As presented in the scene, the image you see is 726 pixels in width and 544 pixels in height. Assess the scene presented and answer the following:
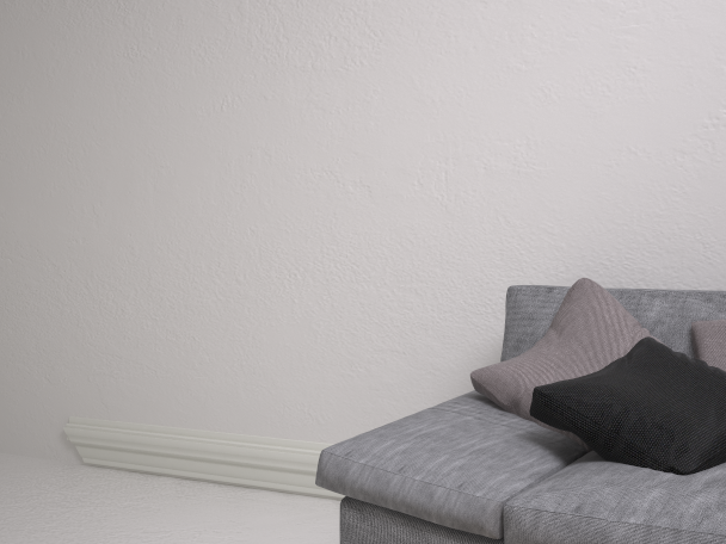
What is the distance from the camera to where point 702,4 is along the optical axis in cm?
281

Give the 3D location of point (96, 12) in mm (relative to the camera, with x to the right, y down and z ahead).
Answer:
(-983, -954, 3953)

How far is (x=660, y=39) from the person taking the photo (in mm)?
2877

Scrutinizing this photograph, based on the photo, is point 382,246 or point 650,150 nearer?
point 650,150

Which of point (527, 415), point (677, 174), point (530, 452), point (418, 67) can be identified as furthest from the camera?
point (418, 67)

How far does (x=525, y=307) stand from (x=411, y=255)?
619 mm

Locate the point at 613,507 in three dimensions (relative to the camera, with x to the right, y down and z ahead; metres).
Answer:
(0.45, 0.43, 1.89)

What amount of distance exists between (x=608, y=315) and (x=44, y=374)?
101 inches

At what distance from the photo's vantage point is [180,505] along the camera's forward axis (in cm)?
358

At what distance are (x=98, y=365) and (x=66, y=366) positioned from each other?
181 millimetres

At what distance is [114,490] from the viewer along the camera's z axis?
3.79m

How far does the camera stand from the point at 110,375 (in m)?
4.08

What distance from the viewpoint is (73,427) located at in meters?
4.18

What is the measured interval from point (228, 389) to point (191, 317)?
0.30m

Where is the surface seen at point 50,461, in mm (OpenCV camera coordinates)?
(-1271, 771, 4285)

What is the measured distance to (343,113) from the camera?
3.43 meters

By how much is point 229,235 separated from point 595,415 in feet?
6.13

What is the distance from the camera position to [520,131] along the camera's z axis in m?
3.11

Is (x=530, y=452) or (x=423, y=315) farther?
(x=423, y=315)

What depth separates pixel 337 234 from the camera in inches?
137

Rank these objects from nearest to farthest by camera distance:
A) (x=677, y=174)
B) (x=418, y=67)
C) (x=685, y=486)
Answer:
(x=685, y=486)
(x=677, y=174)
(x=418, y=67)

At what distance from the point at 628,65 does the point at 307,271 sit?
4.08 ft
